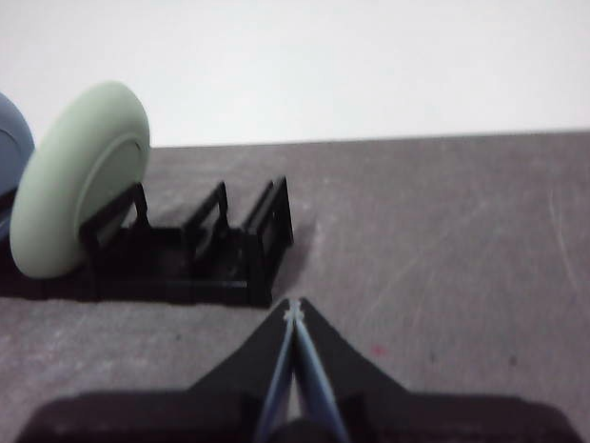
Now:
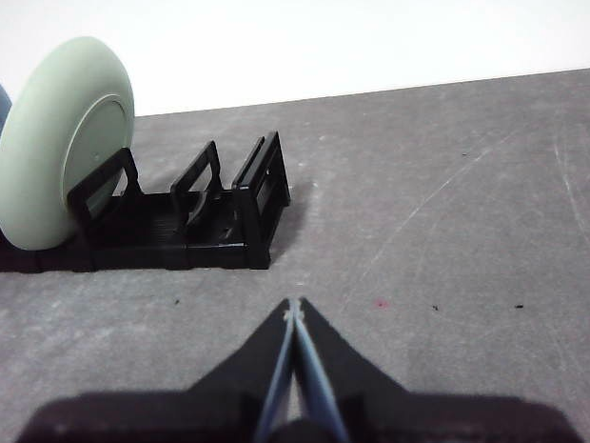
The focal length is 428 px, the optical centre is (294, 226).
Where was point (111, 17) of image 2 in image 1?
[131, 55]
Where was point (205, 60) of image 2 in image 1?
[217, 100]
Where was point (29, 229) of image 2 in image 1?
[39, 258]
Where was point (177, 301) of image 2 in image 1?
[178, 336]
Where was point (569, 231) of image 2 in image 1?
[562, 288]
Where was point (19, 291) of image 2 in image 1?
[22, 317]
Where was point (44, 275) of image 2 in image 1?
[48, 303]
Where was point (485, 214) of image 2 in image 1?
[482, 267]
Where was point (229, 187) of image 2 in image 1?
[235, 225]
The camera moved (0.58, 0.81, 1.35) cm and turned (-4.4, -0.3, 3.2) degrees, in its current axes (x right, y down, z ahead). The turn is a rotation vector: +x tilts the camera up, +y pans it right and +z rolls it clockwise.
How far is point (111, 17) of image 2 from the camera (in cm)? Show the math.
In image 1: (131, 55)
Lens distortion: small
Corrected for the turn = (131, 55) rotated by (4.4, 0.3, -3.2) degrees = (118, 26)
Parallax in y = 26 - 17 = 9 px, too small to triangulate
Depth by eye ≈ 75.1 cm
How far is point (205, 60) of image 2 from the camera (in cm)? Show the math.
In image 1: (217, 100)
Lens distortion: small
Corrected for the turn = (217, 100) rotated by (4.4, 0.3, -3.2) degrees = (209, 68)
Parallax in y = 68 - 60 = 8 px, too small to triangulate
Depth by eye ≈ 77.1 cm
